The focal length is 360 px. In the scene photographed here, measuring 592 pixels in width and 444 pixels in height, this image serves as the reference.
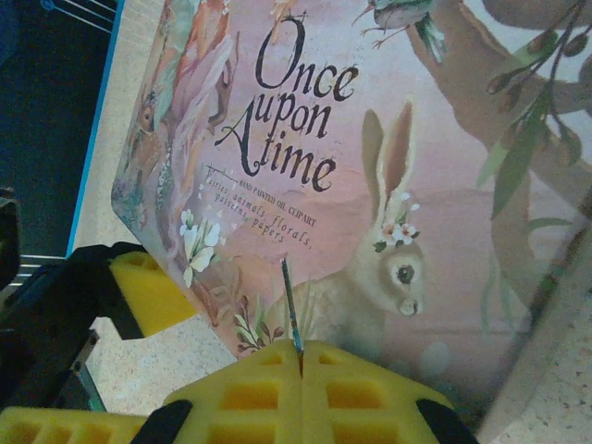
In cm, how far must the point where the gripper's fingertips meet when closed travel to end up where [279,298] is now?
2.5

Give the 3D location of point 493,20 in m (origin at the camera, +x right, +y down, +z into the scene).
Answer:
(0.044, -0.046, 0.080)

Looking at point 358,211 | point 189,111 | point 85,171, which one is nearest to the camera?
point 358,211

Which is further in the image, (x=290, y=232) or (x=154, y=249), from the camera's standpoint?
(x=154, y=249)

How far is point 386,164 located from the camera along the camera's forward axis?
0.312ft

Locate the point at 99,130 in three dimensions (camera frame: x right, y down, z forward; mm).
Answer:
(-333, -160, 605)

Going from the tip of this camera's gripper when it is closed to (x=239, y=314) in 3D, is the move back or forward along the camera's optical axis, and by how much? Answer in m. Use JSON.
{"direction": "forward", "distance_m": 0.037}

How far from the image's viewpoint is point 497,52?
0.078 meters

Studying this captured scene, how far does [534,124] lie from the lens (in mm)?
72

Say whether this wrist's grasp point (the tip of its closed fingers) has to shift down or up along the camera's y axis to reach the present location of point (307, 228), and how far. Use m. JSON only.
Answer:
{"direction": "up", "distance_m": 0.034}

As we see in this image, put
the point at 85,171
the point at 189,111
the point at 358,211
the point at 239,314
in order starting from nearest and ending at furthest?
the point at 358,211 → the point at 239,314 → the point at 189,111 → the point at 85,171

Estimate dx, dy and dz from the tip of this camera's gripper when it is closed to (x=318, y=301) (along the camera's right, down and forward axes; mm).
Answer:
(5, -13, 10)

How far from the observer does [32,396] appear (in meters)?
0.169

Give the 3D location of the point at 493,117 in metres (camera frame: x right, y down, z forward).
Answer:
(0.042, -0.023, 0.077)

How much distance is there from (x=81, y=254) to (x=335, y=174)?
17.8cm

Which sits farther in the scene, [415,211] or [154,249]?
[154,249]

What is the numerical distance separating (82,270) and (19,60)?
0.582 metres

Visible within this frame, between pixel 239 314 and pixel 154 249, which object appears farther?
pixel 154 249

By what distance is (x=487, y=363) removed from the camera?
0.239 ft

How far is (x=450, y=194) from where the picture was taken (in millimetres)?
82

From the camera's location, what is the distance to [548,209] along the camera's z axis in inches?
2.68

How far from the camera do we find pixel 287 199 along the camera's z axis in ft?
0.396

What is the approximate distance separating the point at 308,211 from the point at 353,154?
2.3 cm

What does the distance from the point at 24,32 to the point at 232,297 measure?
70.1cm

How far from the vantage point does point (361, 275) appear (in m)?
0.095

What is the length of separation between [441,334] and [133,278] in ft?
0.603

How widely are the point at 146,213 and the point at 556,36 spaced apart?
0.189 m
